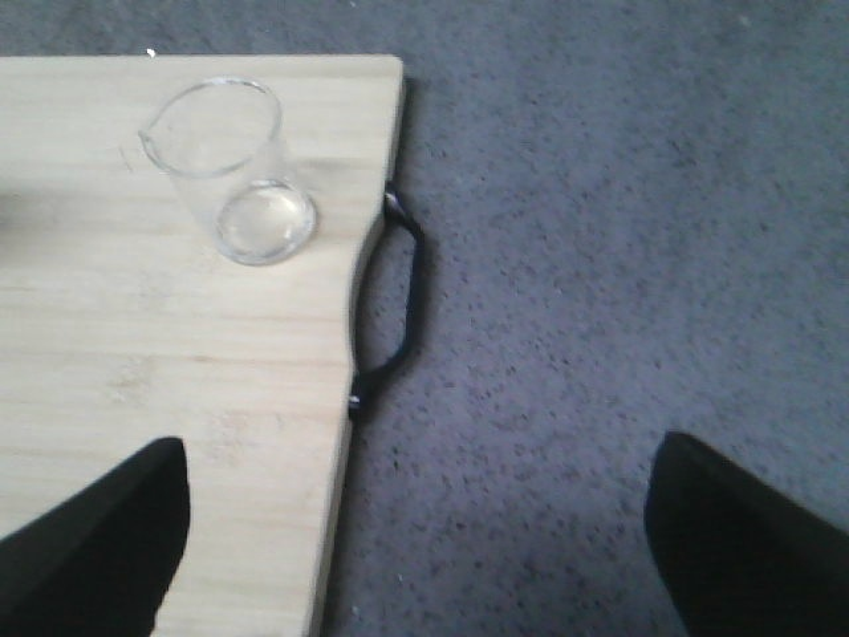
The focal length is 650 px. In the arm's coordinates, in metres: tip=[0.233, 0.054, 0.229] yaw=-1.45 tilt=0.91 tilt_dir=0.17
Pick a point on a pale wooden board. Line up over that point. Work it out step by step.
Pale wooden board: pixel (139, 337)
Going straight down, the gripper lands at: (457, 582)
Gap right in the image ≈ -0.119 m
Gap up in the image ≈ 0.091 m
Image right, in the arm's axes = (cos(yaw), sin(yaw)) = (cos(-1.45), sin(-1.45)) = (0.121, -0.993)
Image up, in the arm's axes = (-sin(yaw), cos(yaw)) = (0.993, 0.121)
Move = gap right · image right + gap up · image up = -0.119 · (0.121, -0.993) + 0.091 · (0.993, 0.121) = (0.076, 0.129) m
Target = tip + move = (0.233, 0.054) + (0.076, 0.129) = (0.309, 0.183) m
Length of the move = √(0.076² + 0.129²) = 0.150 m
Lined up before moving (within 0.02 m)? 0.150 ≥ 0.02, so no
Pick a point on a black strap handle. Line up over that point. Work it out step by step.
Black strap handle: pixel (366, 384)
Going straight down, the gripper lands at: (457, 582)
Gap right in the image ≈ -0.030 m
Gap up in the image ≈ 0.067 m
Image right, in the arm's axes = (cos(yaw), sin(yaw)) = (cos(-1.45), sin(-1.45)) = (0.121, -0.993)
Image up, in the arm's axes = (-sin(yaw), cos(yaw)) = (0.993, 0.121)
Move = gap right · image right + gap up · image up = -0.030 · (0.121, -0.993) + 0.067 · (0.993, 0.121) = (0.063, 0.038) m
Target = tip + move = (0.233, 0.054) + (0.063, 0.038) = (0.296, 0.092) m
Length of the move = √(0.063² + 0.038²) = 0.074 m
Lined up before moving (within 0.02 m)? 0.074 ≥ 0.02, so no
